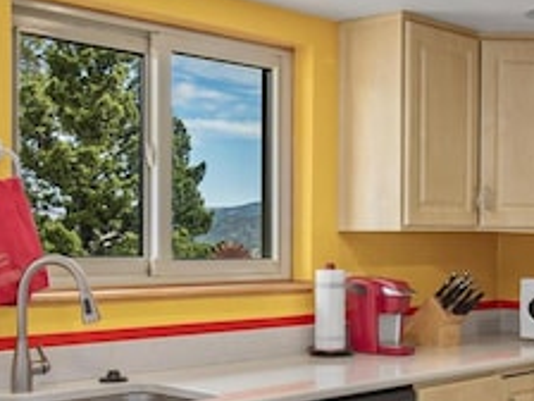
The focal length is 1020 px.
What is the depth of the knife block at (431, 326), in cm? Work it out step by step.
Edges: (405, 326), (463, 326)
True span ≈ 22.9 cm
Span in pixels = 463 − 405 = 58 px
Distance = focal length × true span / span in pixels = 1020 × 22.9 / 58 = 402.7 cm
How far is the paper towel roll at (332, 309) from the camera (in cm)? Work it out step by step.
Edges: (329, 263), (329, 355)
True span ≈ 32.5 cm
Span in pixels = 355 − 263 = 92 px
Distance = focal length × true span / span in pixels = 1020 × 32.5 / 92 = 360.3 cm
